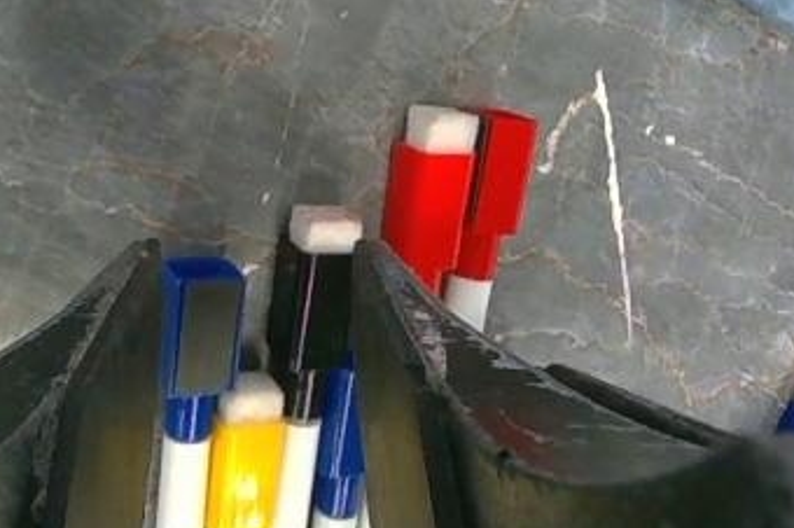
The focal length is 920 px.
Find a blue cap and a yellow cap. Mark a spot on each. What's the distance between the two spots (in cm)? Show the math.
Blue cap: pixel (199, 290), depth ~ 15.8 cm
Yellow cap: pixel (246, 449), depth ~ 17.0 cm
Offset in the image plane ~ 3.2 cm
Depth offset = 17.0 - 15.8 = 1.2 cm
Straight-line distance = sqrt(offset in the image plane**2 + depth offset**2) = sqrt(3.2**2 + 1.2**2) = 3.4 cm
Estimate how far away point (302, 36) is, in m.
0.168
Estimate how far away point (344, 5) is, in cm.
17.0
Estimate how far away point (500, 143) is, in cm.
17.5
